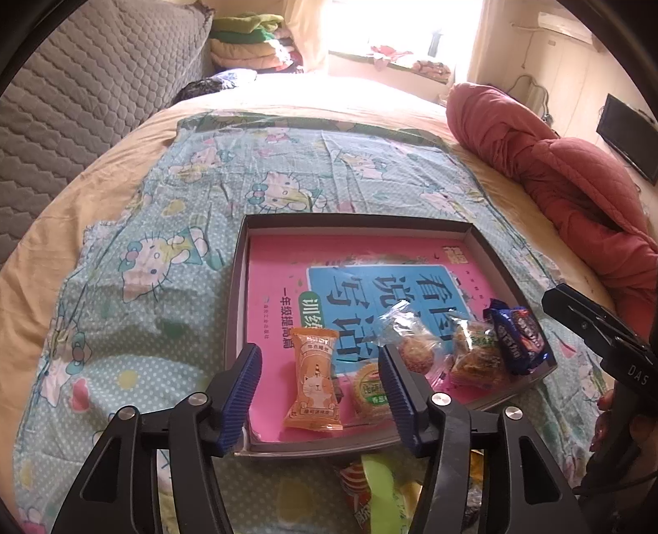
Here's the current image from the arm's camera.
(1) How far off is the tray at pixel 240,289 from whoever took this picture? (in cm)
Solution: 21.1 cm
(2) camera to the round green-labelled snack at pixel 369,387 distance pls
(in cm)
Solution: 15.5 cm
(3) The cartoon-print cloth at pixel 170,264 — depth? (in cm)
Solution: 22.4 cm
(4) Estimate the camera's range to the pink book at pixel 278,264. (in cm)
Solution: 25.1 cm
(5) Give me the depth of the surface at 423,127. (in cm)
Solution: 75.9 cm
